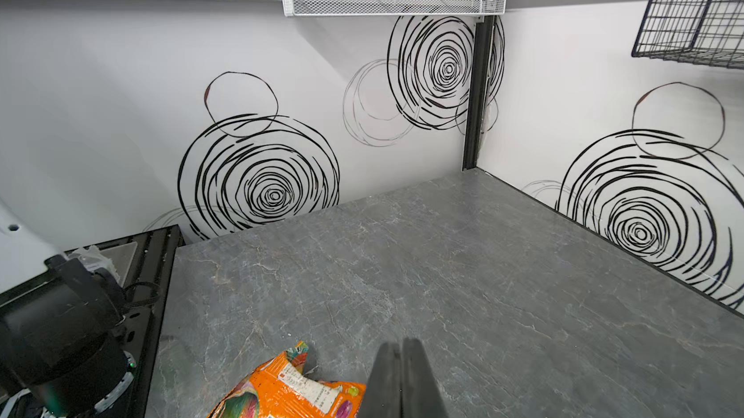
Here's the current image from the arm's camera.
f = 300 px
Could you estimate how far the orange snack bag located at 282,412 is from the fingertips of the gripper? Use a full sentence. Answer: The separation between the fingertips and the orange snack bag located at 282,412 measures 238 millimeters.
